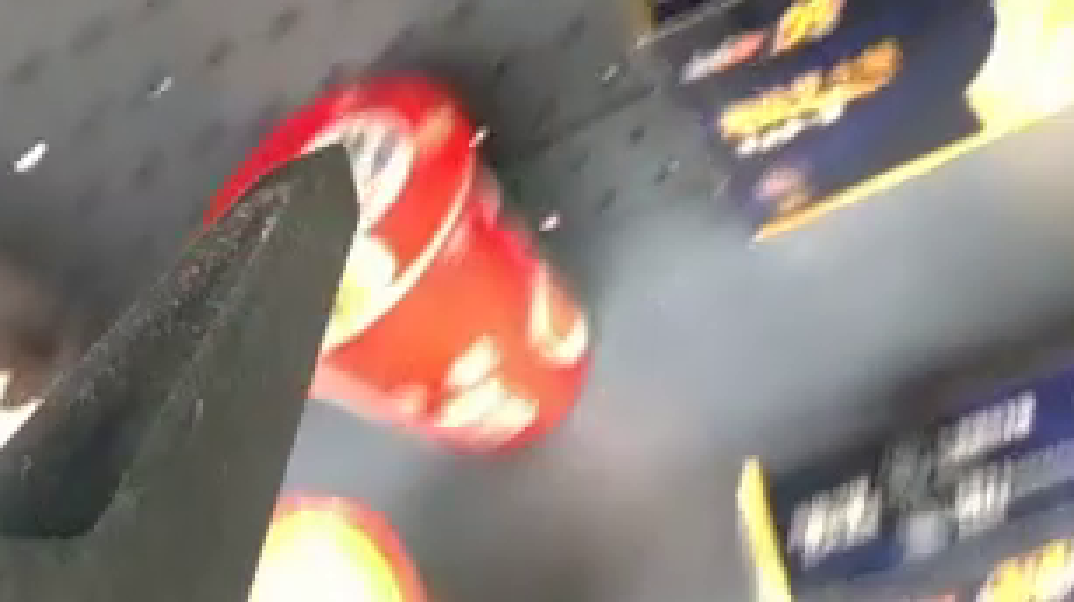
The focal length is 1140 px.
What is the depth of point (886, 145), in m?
0.393
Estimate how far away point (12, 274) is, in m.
0.388
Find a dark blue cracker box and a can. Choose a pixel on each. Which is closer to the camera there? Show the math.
Dark blue cracker box: at (1012, 554), depth ≈ 21.3 cm
Can: at (453, 355), depth ≈ 35.0 cm
Comparison: 21.3 < 35.0
Closer: dark blue cracker box
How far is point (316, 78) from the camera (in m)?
0.368
